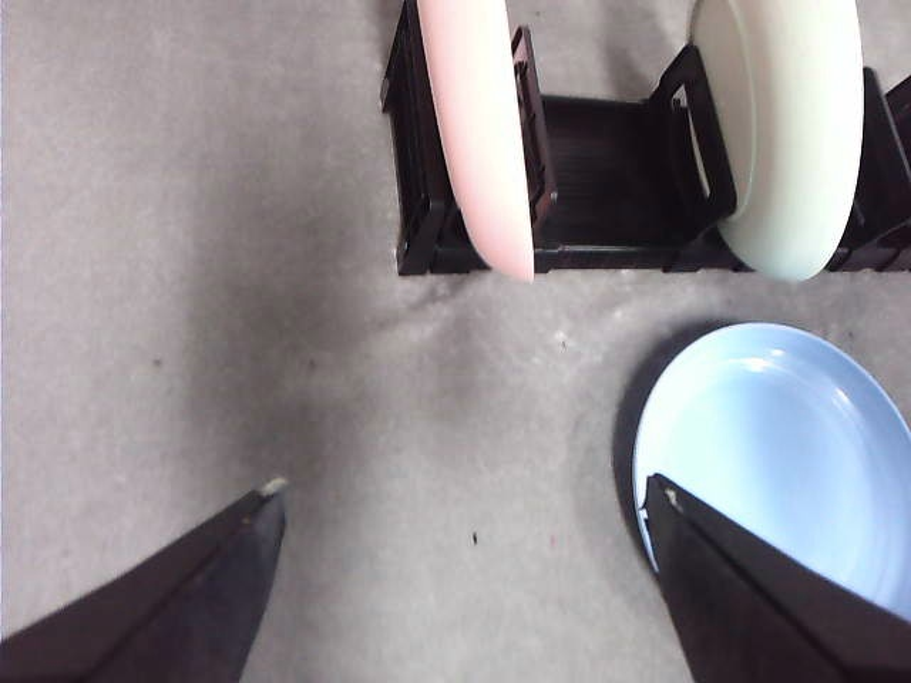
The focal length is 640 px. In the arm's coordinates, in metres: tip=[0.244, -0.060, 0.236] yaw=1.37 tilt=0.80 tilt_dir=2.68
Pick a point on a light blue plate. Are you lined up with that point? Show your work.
Light blue plate: pixel (763, 420)
Going straight down, the gripper lands at: (357, 572)
Gap right in the image ≈ 0.240 m
Gap up in the image ≈ 0.091 m
Image right, in the arm's axes = (cos(yaw), sin(yaw)) = (cos(1.37), sin(1.37)) = (0.199, 0.980)
Image up, in the arm's axes = (-sin(yaw), cos(yaw)) = (-0.980, 0.199)
Move = gap right * image right + gap up * image up = 0.240 * (0.199, 0.980) + 0.091 * (-0.980, 0.199) = (-0.041, 0.253) m
New position = tip + move = (0.244, -0.060) + (-0.041, 0.253) = (0.203, 0.193) m
Distance to move = sqrt((-0.041)^2 + 0.253^2) = 0.256 m
Lined up (within 0.02 m)? 0.256 >= 0.02, so no
